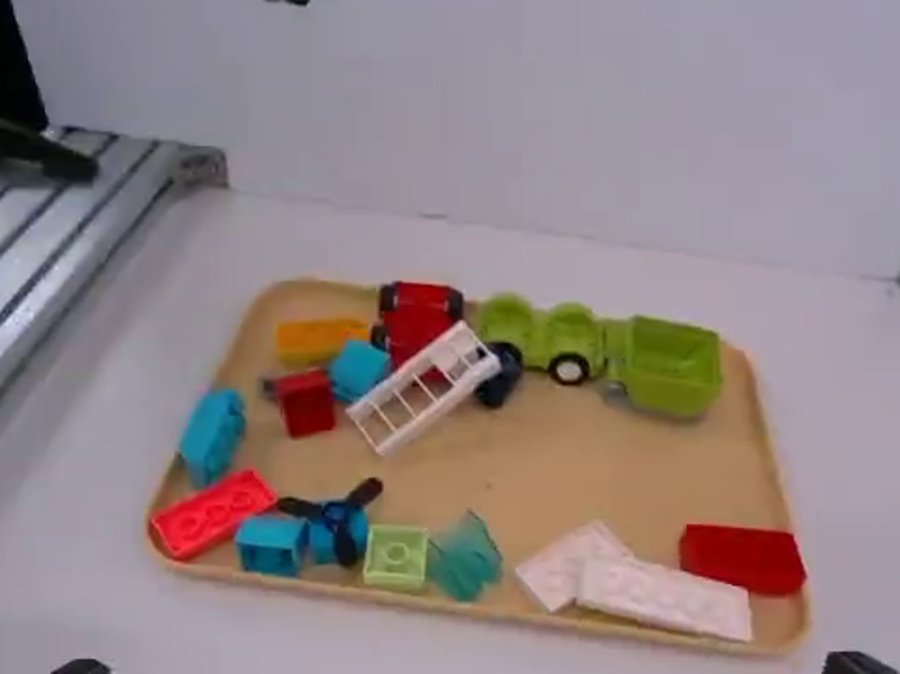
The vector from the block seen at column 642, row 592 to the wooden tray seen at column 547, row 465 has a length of 11.3 cm.
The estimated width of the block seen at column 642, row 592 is 3.2 cm.
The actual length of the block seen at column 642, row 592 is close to 9.5 cm.
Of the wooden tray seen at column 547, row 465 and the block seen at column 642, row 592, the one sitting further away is the wooden tray.
